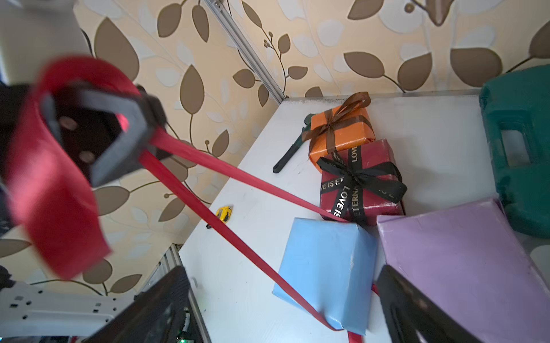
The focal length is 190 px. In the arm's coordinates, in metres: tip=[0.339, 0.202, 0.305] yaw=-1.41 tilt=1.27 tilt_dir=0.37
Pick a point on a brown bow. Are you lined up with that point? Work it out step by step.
Brown bow: pixel (336, 119)
Where the gripper would land if it went straight down: (396, 331)
Error right in the image ≈ 0.021 m (as if seen from straight overhead; perspective puts the point's pixel left of the landing spot)
Error up in the image ≈ 0.367 m
Image right, in the arm's axes = (cos(yaw), sin(yaw)) = (cos(-1.41), sin(-1.41)) = (0.160, -0.987)
Image up, in the arm's axes = (-sin(yaw), cos(yaw)) = (0.987, 0.160)
Move = error right × image right + error up × image up = 0.021 × (0.160, -0.987) + 0.367 × (0.987, 0.160) = (0.366, 0.038) m
Goal = tip + move = (0.339, 0.202) + (0.366, 0.038) = (0.705, 0.240) m
Distance to move = √(0.366² + 0.038²) = 0.368 m
Lined up (within 0.02 m)? 0.368 ≥ 0.02, so no
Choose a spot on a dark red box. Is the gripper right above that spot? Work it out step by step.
Dark red box: pixel (374, 157)
Where the gripper would land if it went straight down: (396, 331)
Error right in the image ≈ 0.064 m (as if seen from straight overhead; perspective puts the point's pixel left of the landing spot)
Error up in the image ≈ 0.230 m
Image right, in the arm's axes = (cos(yaw), sin(yaw)) = (cos(-1.41), sin(-1.41)) = (0.160, -0.987)
Image up, in the arm's axes = (-sin(yaw), cos(yaw)) = (0.987, 0.160)
Move = error right × image right + error up × image up = 0.064 × (0.160, -0.987) + 0.230 × (0.987, 0.160) = (0.237, -0.026) m
Goal = tip + move = (0.339, 0.202) + (0.237, -0.026) = (0.576, 0.176) m
Distance to move = √(0.237² + (-0.026)²) = 0.238 m
Lined up (within 0.02 m)? 0.238 ≥ 0.02, so no
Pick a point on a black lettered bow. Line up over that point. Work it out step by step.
Black lettered bow: pixel (357, 178)
Where the gripper would land if it went straight down: (396, 331)
Error right in the image ≈ 0.024 m (as if seen from straight overhead; perspective puts the point's pixel left of the landing spot)
Error up in the image ≈ 0.197 m
Image right, in the arm's axes = (cos(yaw), sin(yaw)) = (cos(-1.41), sin(-1.41)) = (0.160, -0.987)
Image up, in the arm's axes = (-sin(yaw), cos(yaw)) = (0.987, 0.160)
Move = error right × image right + error up × image up = 0.024 × (0.160, -0.987) + 0.197 × (0.987, 0.160) = (0.198, 0.008) m
Goal = tip + move = (0.339, 0.202) + (0.198, 0.008) = (0.537, 0.210) m
Distance to move = √(0.198² + 0.008²) = 0.198 m
Lined up before the move (within 0.02 m)? 0.198 ≥ 0.02, so no
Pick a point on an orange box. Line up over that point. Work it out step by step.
Orange box: pixel (348, 136)
Where the gripper would land if it went straight down: (396, 331)
Error right in the image ≈ 0.033 m (as if seen from straight overhead; perspective puts the point's pixel left of the landing spot)
Error up in the image ≈ 0.305 m
Image right, in the arm's axes = (cos(yaw), sin(yaw)) = (cos(-1.41), sin(-1.41)) = (0.160, -0.987)
Image up, in the arm's axes = (-sin(yaw), cos(yaw)) = (0.987, 0.160)
Move = error right × image right + error up × image up = 0.033 × (0.160, -0.987) + 0.305 × (0.987, 0.160) = (0.306, 0.016) m
Goal = tip + move = (0.339, 0.202) + (0.306, 0.016) = (0.645, 0.218) m
Distance to move = √(0.306² + 0.016²) = 0.306 m
Lined up before the move (within 0.02 m)? 0.306 ≥ 0.02, so no
